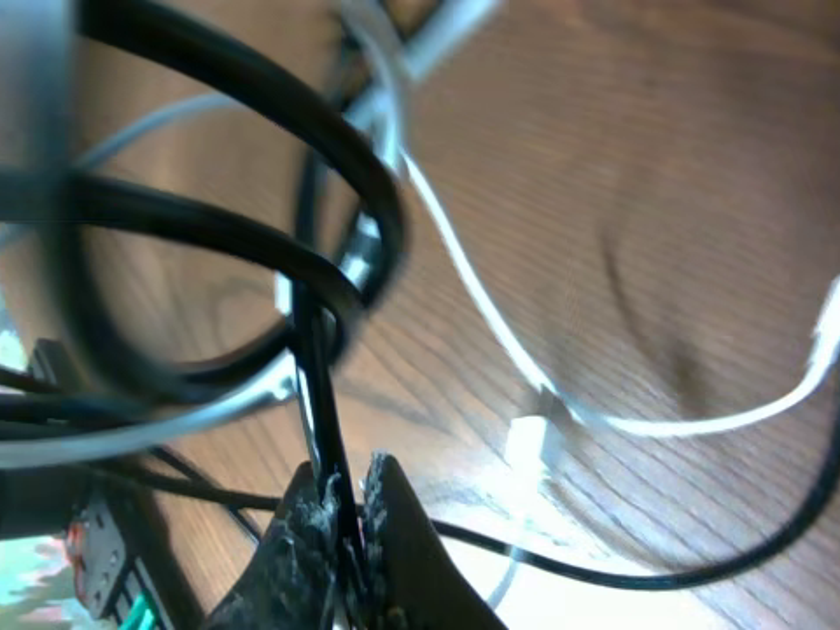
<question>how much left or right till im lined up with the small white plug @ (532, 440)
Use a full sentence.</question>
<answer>The lateral offset of the small white plug @ (532, 440) from the gripper fingertips is 7.8 centimeters to the right.</answer>
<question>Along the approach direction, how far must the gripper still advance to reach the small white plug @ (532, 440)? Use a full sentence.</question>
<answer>Looking down the gripper's axis, the fingertips are behind the small white plug @ (532, 440) by 11.3 centimeters.</answer>
